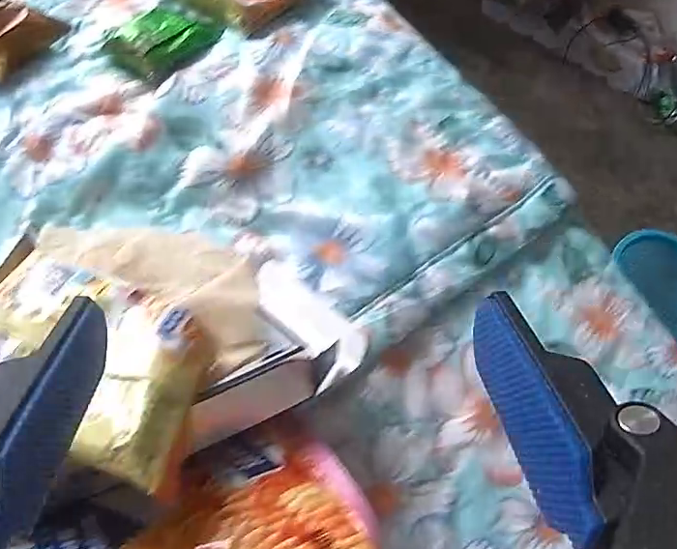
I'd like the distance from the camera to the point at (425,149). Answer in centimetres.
Approximately 37.1 cm.

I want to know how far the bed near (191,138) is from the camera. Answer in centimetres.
Approximately 33.5 cm.

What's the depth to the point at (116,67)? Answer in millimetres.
Approximately 357 mm.

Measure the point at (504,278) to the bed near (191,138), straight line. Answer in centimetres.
Approximately 20.3 cm.

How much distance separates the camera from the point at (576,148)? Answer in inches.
Approximately 46.4 in.

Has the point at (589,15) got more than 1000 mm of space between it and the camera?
Yes.

